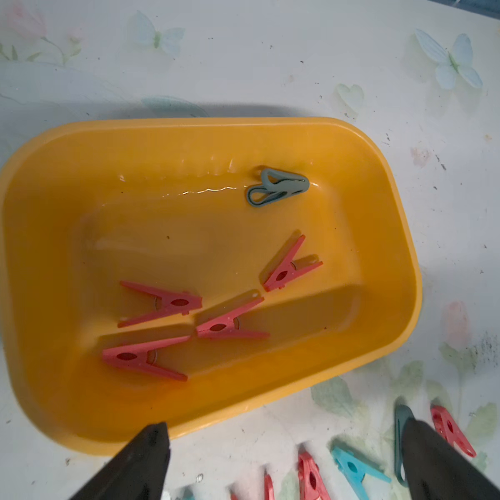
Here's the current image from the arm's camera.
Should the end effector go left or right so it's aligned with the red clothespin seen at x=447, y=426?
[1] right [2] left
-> 1
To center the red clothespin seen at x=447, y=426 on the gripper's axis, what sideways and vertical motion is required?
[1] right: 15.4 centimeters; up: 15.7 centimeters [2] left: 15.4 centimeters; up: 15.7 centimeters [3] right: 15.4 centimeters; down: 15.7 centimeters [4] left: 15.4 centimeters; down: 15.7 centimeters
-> 3
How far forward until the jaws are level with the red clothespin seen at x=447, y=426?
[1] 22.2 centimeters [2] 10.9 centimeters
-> 2
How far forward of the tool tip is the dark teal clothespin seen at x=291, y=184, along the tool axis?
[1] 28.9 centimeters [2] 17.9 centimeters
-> 2
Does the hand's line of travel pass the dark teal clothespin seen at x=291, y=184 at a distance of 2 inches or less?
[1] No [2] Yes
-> 2
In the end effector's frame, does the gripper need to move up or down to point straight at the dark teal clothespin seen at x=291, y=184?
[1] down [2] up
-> 2
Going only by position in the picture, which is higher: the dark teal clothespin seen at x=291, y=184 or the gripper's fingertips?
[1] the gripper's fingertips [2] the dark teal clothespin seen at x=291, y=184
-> 2
